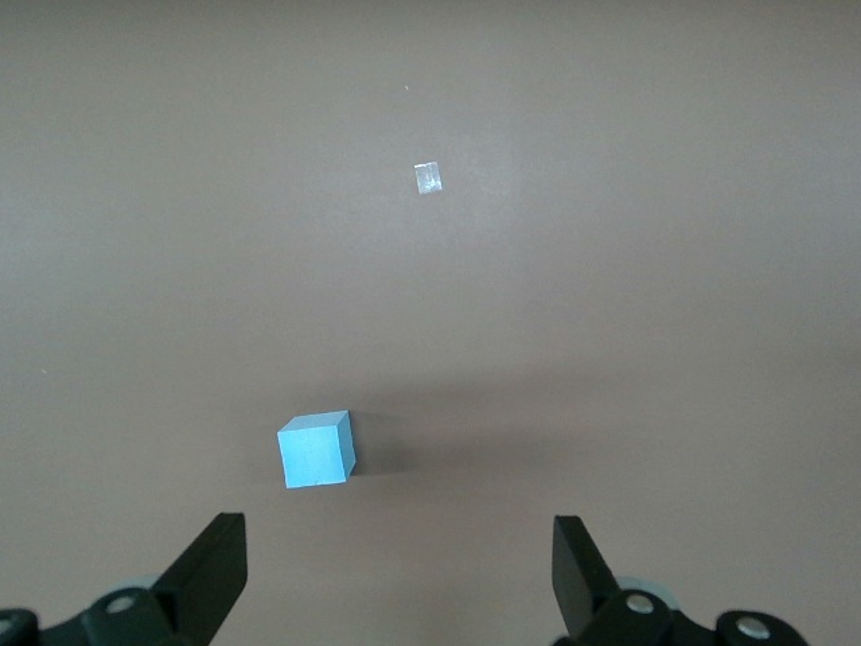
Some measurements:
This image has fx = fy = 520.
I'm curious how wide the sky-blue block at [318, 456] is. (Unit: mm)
Close to 74 mm.
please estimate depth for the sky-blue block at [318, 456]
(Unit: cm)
52.0 cm from the camera.
